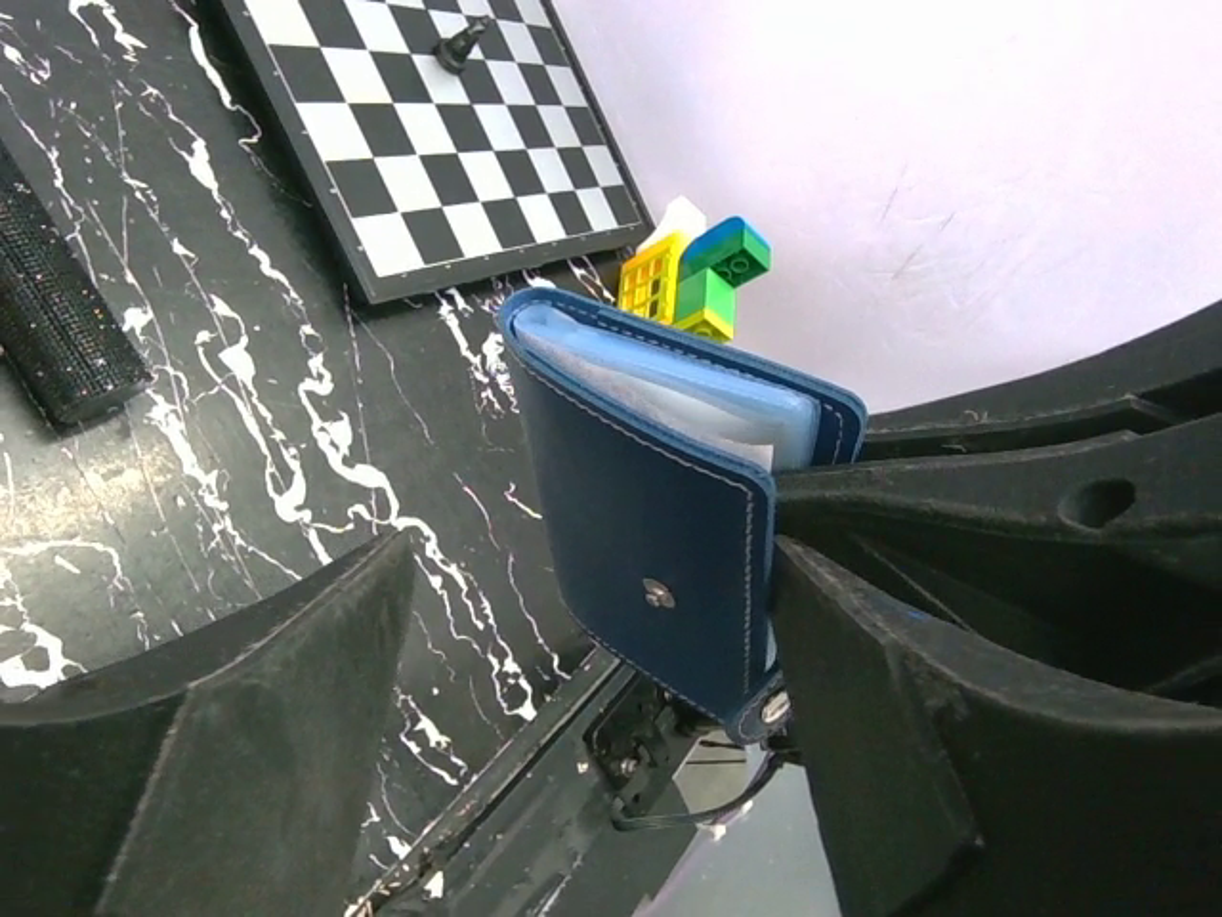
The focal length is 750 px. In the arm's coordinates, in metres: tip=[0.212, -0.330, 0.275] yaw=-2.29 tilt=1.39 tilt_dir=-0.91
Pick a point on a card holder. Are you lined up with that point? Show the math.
Card holder: at (659, 428)
Going straight down, the gripper lands at: (587, 556)
Error right in the picture ≈ -0.007 m, ignoring height (the point only appears right of the landing spot because of the viewpoint)
Error up in the picture ≈ 0.017 m
Picture right, in the arm's axes = (cos(yaw), sin(yaw)) = (cos(-2.29), sin(-2.29)) = (-0.659, -0.752)
Picture up, in the arm's axes = (-sin(yaw), cos(yaw)) = (0.752, -0.659)
Move = error right × picture right + error up × picture up = -0.007 × (-0.659, -0.752) + 0.017 × (0.752, -0.659) = (0.017, -0.006) m
Goal = tip + move = (0.212, -0.330) + (0.017, -0.006) = (0.229, -0.336) m
Length of the move = √(0.017² + (-0.006)²) = 0.018 m
Lined up (within 0.02 m)? 0.018 < 0.02, so yes
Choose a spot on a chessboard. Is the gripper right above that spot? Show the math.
Chessboard: at (447, 180)
Going straight down, the gripper lands at: (587, 556)
Error right in the picture ≈ 0.090 m, ignoring height (the point only appears left of the landing spot because of the viewpoint)
Error up in the picture ≈ 0.328 m
Picture right, in the arm's axes = (cos(yaw), sin(yaw)) = (cos(-2.29), sin(-2.29)) = (-0.659, -0.752)
Picture up, in the arm's axes = (-sin(yaw), cos(yaw)) = (0.752, -0.659)
Move = error right × picture right + error up × picture up = 0.090 × (-0.659, -0.752) + 0.328 × (0.752, -0.659) = (0.187, -0.284) m
Goal = tip + move = (0.212, -0.330) + (0.187, -0.284) = (0.399, -0.614) m
Length of the move = √(0.187² + (-0.284)²) = 0.340 m
Lined up (within 0.02 m)? 0.340 ≥ 0.02, so no
